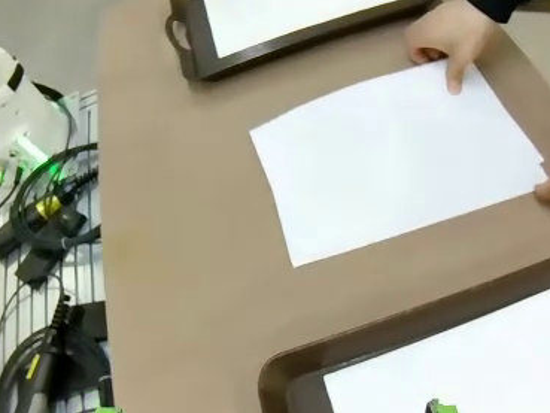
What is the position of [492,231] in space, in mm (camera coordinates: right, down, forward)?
(225, 23, 525)

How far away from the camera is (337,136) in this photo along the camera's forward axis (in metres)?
0.649

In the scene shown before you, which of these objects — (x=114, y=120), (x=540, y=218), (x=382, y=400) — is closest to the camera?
(x=382, y=400)

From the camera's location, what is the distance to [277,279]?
0.561 m

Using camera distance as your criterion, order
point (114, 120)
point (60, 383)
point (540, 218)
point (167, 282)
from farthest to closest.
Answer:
point (114, 120) > point (60, 383) > point (167, 282) > point (540, 218)

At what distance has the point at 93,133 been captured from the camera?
98.5 cm

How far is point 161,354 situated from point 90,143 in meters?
0.543

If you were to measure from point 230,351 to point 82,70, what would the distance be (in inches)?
94.84

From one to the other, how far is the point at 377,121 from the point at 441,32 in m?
0.145

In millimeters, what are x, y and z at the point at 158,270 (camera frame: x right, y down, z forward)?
(-135, 73, 609)

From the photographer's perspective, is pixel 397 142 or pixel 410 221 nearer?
pixel 410 221

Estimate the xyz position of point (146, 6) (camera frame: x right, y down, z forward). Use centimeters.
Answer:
(-24.0, -38.1, 95.3)

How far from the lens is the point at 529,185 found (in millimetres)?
543

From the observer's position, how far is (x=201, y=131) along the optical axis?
71.5cm

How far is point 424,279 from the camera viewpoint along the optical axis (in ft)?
1.699

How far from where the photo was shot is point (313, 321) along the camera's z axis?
20.62 inches

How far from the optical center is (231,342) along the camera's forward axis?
1.753ft

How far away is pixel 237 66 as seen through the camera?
0.736 meters

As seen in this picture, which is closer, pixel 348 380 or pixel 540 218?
pixel 348 380

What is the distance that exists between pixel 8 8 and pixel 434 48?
3.718 metres

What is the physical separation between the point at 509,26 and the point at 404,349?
1881 mm

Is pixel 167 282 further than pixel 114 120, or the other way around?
pixel 114 120

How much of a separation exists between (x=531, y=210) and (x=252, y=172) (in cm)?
32.7
